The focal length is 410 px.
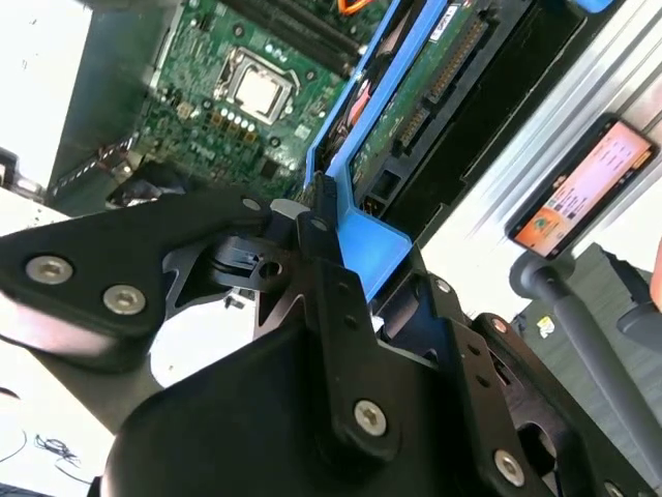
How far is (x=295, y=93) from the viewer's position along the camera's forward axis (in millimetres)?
397

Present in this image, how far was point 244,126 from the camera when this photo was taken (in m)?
0.41

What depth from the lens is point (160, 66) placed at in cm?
38.7

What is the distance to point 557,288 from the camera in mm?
480

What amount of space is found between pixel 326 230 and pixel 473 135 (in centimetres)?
5.5

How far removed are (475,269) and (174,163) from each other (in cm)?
38.1

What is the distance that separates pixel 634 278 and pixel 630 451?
1814mm

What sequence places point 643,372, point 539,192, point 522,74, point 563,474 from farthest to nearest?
1. point 643,372
2. point 539,192
3. point 522,74
4. point 563,474

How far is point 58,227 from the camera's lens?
7.3 cm

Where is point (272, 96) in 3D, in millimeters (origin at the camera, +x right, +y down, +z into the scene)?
(-55, -144, 395)

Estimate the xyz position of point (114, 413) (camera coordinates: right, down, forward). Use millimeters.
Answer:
(-32, 25, 61)

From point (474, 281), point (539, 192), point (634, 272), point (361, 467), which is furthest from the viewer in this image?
point (634, 272)

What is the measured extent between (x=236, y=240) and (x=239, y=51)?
0.33m

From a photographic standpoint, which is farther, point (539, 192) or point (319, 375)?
point (539, 192)

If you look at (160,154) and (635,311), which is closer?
(160,154)

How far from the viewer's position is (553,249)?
1.613 ft

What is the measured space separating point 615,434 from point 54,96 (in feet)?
8.58

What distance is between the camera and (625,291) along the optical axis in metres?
1.57

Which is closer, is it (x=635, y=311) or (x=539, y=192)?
(x=539, y=192)

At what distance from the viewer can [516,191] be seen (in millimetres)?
468

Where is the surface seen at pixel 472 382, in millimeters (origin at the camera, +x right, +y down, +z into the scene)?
(29, 27, 82)

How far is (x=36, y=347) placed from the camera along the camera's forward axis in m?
0.06

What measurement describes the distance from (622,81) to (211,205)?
1.553ft
